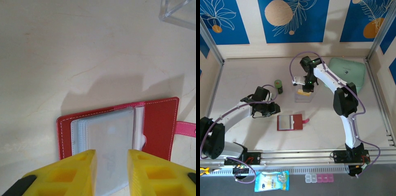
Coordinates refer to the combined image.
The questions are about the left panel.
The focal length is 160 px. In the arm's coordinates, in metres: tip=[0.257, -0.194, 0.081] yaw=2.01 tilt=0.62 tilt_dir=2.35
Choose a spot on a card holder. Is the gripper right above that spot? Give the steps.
Card holder: at (158, 122)
Going straight down, the gripper lands at: (73, 123)
Error right in the image ≈ 0.111 m
Error up in the image ≈ -0.025 m
Image right, in the arm's axes = (cos(yaw), sin(yaw)) = (cos(2.01), sin(2.01)) = (-0.425, 0.905)
Image up, in the arm's axes = (-sin(yaw), cos(yaw)) = (-0.905, -0.425)
Move = error right × image right + error up × image up = 0.111 × (-0.425, 0.905) + (-0.025) × (-0.905, -0.425) = (-0.025, 0.111) m
Goal = tip + move = (0.257, -0.194) + (-0.025, 0.111) = (0.232, -0.083) m
Distance to move = √((-0.025)² + 0.111²) = 0.114 m
Lined up (within 0.02 m)? 0.114 ≥ 0.02, so no
